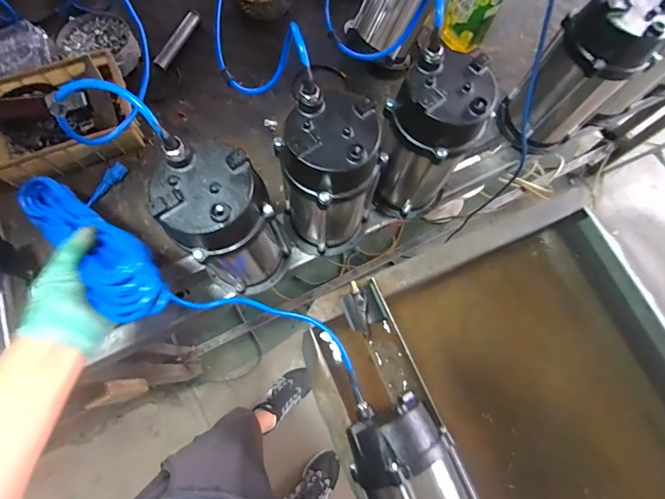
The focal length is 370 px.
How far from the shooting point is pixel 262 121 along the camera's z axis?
2.306ft

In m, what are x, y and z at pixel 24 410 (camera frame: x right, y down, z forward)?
(-0.290, 0.152, 0.351)

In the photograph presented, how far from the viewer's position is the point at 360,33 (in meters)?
0.692

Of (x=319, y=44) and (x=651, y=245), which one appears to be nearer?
(x=319, y=44)

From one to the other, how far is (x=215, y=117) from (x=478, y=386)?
75.3 centimetres

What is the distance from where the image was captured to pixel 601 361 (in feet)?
2.384

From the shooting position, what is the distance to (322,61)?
812 millimetres

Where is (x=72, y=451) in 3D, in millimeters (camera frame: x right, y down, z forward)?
(-818, 634, 1173)

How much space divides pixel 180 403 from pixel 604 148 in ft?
5.969

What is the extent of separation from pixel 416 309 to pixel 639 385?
430 millimetres

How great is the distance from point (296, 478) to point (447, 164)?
110.4cm

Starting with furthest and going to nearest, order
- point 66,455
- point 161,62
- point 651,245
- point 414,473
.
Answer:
point 651,245 > point 66,455 > point 161,62 > point 414,473

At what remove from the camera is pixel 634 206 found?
1.557 meters

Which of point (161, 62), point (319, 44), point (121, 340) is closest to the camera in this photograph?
point (121, 340)

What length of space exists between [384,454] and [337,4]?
2.925 ft

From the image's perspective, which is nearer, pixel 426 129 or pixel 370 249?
pixel 426 129

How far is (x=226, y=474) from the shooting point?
1.753 feet

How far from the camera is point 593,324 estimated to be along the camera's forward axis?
0.729m

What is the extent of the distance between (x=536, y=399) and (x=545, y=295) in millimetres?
210

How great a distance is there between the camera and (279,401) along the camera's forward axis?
1212 mm

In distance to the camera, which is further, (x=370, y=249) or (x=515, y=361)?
(x=370, y=249)

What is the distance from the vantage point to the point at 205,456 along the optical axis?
54.9cm

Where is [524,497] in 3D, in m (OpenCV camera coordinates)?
(0.369, 0.477, 0.717)
